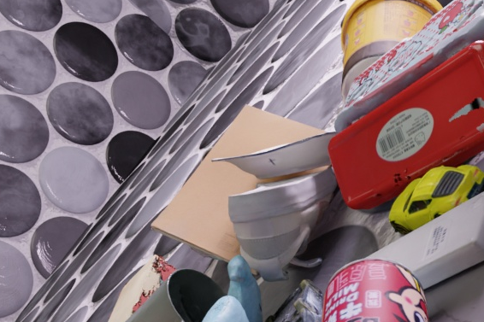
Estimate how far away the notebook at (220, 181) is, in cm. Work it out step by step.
Edges: (281, 116), (191, 246)
Real size across the view ≈ 18.9 cm
Size in pixels = sqrt((281 - 191)^2 + (246 - 116)^2) = 158 px
Focal length ≈ 780 px
Depth = focal length * real size / size in pixels = 780 * 18.9 / 158 = 93.3 cm
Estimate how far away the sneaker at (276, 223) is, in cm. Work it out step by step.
Edges: (228, 215), (336, 186)
Real size across the view ≈ 11.1 cm
Size in pixels = sqrt((336 - 228)^2 + (215 - 186)^2) = 112 px
Depth = focal length * real size / size in pixels = 780 * 11.1 / 112 = 77.3 cm
